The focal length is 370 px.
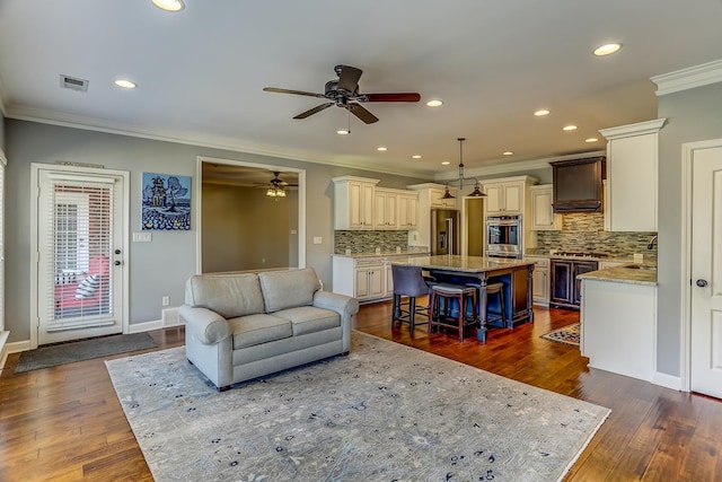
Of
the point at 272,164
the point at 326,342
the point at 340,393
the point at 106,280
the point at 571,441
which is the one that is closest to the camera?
the point at 571,441

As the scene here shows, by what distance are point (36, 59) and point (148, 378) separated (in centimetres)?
274

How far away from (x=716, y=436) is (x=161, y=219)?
575 cm

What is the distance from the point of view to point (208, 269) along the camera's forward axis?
9.87 meters

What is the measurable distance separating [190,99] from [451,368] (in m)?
3.70

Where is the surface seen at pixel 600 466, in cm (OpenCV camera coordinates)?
(136, 128, 211)

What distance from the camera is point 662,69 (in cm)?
297

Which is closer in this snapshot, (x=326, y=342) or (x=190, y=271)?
(x=326, y=342)

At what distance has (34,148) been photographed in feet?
13.5

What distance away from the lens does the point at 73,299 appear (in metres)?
4.39

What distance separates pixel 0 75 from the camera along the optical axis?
315cm

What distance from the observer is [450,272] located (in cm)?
479

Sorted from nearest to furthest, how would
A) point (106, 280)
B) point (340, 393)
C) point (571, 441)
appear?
point (571, 441)
point (340, 393)
point (106, 280)

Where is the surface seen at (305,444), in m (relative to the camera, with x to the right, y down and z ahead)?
(-0.35, 1.27, 2.32)

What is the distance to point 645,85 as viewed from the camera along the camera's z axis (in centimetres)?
330

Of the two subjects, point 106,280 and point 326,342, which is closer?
point 326,342

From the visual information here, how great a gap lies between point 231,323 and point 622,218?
373 centimetres

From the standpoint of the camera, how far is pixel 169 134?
4922mm

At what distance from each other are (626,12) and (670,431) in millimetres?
2681

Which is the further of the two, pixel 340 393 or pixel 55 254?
pixel 55 254

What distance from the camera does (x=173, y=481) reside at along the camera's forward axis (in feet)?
6.48

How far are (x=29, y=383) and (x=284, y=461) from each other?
2.66 metres

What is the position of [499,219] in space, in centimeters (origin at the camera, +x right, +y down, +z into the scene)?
(260, -40, 696)
